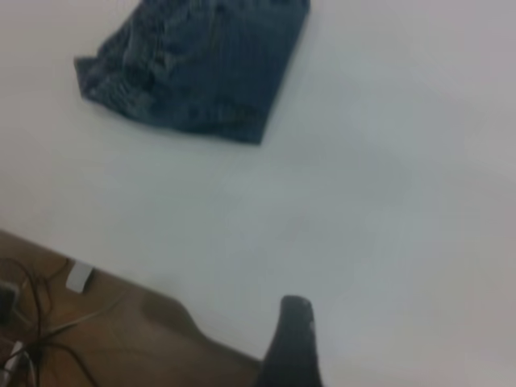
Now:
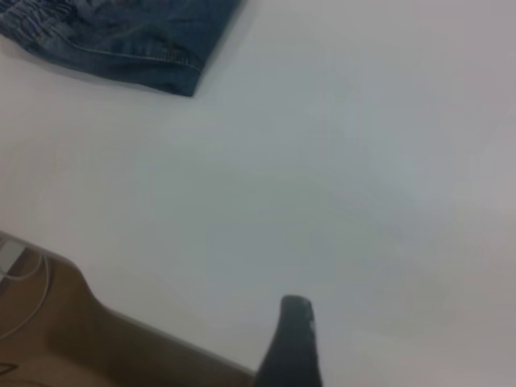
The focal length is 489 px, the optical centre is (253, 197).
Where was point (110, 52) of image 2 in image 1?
[187, 116]
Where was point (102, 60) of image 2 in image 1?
[181, 123]
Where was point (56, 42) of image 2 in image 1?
[141, 110]
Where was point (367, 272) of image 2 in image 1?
[422, 313]
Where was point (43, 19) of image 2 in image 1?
[128, 91]
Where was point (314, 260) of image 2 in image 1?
[376, 303]
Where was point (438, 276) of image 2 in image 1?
[485, 316]
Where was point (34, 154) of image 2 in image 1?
[136, 214]
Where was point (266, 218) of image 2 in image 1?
[333, 266]
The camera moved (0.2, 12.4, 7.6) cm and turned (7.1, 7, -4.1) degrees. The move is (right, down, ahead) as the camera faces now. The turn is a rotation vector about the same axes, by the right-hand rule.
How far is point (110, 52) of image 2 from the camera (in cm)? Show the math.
Match in image 1: (187, 116)
Lens distortion: small
Without the rotation = (187, 116) rotated by (-7.1, -7, 4.1) degrees = (130, 169)
Parallax in y = 169 - 52 = 117 px
Pixels from centre = 169 - 197 = -28 px
Depth = (focal length * move down - pixels from centre * move ahead) / parallax = (489 * 12.4 - (-28) * 7.6) / 117 = (6063.6 - (-212.8)) / 117 = 6276.4 / 117 = 53.6 cm
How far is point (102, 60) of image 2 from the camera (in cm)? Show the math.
Match in image 1: (181, 123)
Lens distortion: small
Without the rotation = (181, 123) rotated by (-7.1, -7, 4.1) degrees = (123, 176)
Parallax in y = 176 - 60 = 116 px
Pixels from centre = 176 - 197 = -21 px
Depth = (focal length * move down - pixels from centre * move ahead) / parallax = (489 * 12.4 - (-21) * 7.6) / 116 = (6063.6 - (-159.6)) / 116 = 6223.2 / 116 = 53.6 cm
